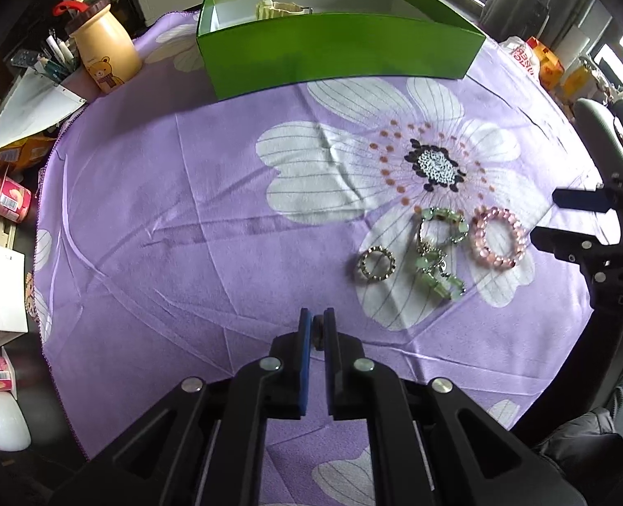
* **depth reading for the purple flowered cloth @ (193, 237):** 0.156 m
